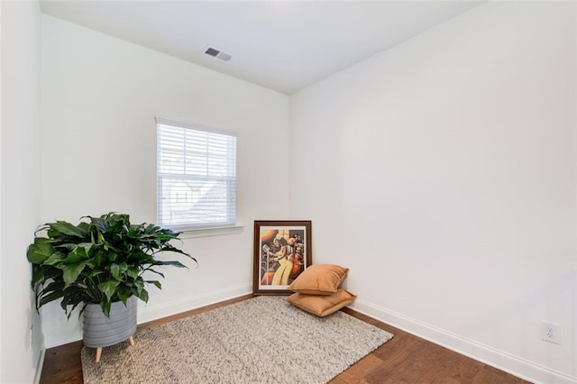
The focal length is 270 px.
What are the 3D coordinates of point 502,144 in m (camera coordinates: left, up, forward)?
(-1.54, 0.34, 1.94)

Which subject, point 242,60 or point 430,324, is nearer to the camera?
point 430,324

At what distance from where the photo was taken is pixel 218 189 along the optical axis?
313 cm

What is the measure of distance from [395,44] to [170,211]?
2761 mm

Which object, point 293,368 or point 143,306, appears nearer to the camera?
point 293,368

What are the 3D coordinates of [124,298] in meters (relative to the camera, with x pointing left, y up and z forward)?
(1.08, -0.71, 1.78)

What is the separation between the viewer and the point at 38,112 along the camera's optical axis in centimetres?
203

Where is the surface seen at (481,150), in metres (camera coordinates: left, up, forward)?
(-1.46, 0.31, 2.03)

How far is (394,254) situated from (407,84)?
160 centimetres

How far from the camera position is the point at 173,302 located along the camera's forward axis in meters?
2.76

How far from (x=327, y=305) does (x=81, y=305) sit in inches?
86.1

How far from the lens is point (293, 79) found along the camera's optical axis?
3.34m

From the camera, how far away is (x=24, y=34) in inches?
60.2

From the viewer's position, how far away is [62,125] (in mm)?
2232

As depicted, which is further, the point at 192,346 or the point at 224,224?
the point at 224,224

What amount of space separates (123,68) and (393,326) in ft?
11.5

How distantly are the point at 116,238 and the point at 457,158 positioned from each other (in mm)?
2644

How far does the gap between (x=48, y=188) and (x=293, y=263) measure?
2.48 m

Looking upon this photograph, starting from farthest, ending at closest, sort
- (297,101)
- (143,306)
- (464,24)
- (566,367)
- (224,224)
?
(297,101) → (224,224) → (143,306) → (464,24) → (566,367)

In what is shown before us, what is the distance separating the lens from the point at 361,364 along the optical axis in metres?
1.95

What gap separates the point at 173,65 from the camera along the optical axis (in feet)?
9.18

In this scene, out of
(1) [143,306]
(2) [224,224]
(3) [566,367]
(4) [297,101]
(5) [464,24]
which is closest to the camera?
(3) [566,367]

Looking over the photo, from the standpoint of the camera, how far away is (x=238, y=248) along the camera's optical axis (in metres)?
3.28
